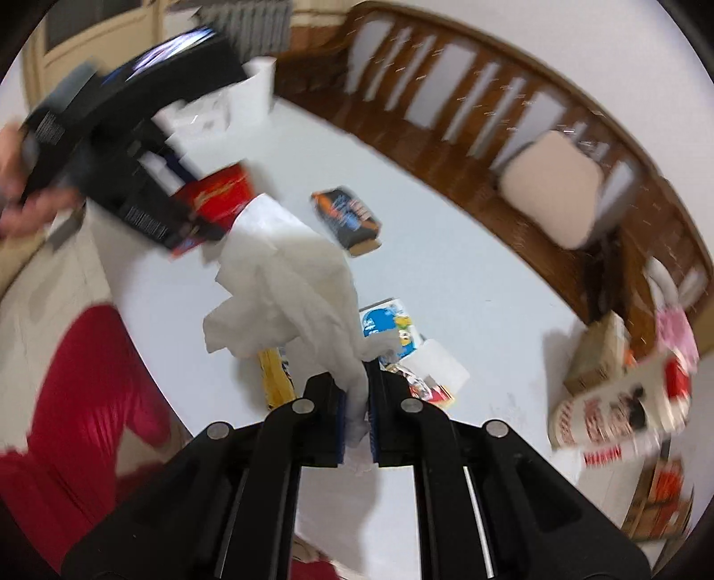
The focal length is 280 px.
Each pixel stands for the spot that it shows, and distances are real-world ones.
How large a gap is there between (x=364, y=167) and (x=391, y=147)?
602 millimetres

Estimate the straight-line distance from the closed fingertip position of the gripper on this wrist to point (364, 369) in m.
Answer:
0.033

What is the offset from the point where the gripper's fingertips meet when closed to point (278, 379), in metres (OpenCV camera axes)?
(-0.067, 0.041, 0.085)

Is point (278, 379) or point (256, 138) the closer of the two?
point (278, 379)

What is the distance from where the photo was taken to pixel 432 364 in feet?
0.782

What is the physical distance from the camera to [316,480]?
0.650ft

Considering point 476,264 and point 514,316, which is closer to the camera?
point 514,316

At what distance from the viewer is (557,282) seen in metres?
0.746

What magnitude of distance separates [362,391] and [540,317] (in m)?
0.372

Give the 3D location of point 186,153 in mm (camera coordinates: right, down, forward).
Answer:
(-305, -237, 380)

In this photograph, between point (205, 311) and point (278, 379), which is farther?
point (205, 311)

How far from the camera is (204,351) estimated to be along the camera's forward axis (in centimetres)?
23.7

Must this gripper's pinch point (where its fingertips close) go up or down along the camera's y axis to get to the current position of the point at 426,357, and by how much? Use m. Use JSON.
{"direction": "down", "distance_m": 0.030}

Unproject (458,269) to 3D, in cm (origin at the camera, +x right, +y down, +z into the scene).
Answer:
(13.8, -2.3, 35.7)

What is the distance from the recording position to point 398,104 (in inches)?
43.16

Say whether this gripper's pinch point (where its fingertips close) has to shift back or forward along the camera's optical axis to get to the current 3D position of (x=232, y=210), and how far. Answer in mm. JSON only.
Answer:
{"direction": "forward", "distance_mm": 58}

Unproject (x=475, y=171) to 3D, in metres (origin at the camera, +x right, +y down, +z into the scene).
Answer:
(0.486, -0.469, 0.980)

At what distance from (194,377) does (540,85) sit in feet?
4.563

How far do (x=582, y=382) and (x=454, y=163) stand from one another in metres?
0.953

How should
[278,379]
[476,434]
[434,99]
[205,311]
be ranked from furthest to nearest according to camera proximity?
[434,99] > [205,311] > [278,379] > [476,434]

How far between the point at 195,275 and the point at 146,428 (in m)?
0.390

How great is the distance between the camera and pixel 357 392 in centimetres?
9.3

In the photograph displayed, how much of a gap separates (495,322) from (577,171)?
3.016ft

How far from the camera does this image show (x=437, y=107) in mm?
1048

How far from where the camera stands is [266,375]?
21.9 cm

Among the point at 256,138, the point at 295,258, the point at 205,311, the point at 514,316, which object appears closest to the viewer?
the point at 295,258

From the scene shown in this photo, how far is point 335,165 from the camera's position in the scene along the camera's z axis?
0.423 metres
